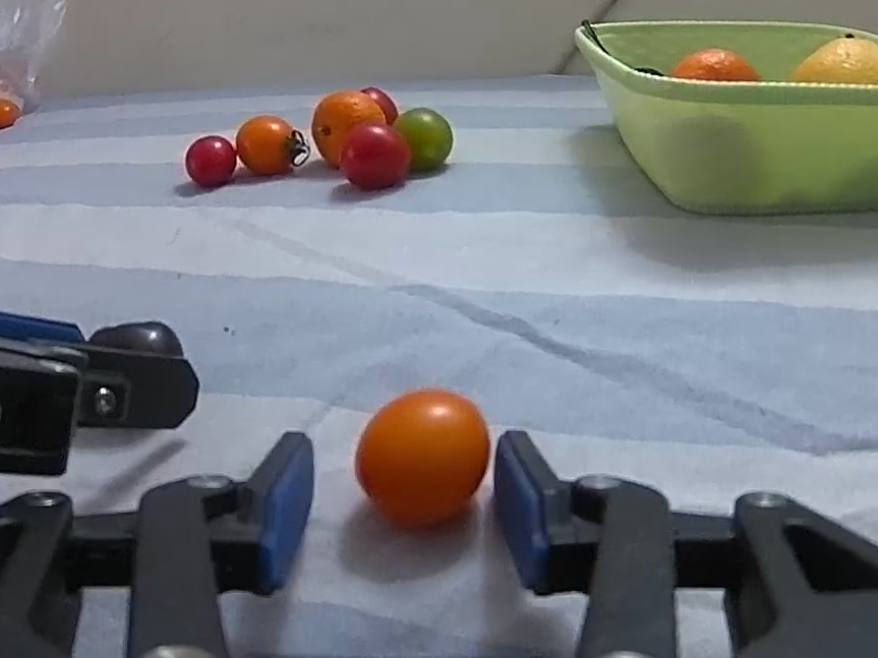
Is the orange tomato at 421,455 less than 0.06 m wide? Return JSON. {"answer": true}
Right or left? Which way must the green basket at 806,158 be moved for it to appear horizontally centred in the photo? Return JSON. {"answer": "left"}
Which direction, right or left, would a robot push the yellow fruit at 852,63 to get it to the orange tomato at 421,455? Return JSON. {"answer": "left"}
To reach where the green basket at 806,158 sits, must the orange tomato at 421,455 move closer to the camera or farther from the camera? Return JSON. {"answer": "farther"}
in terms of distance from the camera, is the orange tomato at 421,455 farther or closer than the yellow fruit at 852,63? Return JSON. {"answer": "closer"}
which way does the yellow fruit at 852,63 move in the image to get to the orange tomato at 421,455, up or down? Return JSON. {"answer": "down"}
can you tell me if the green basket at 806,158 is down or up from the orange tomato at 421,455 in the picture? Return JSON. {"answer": "up"}
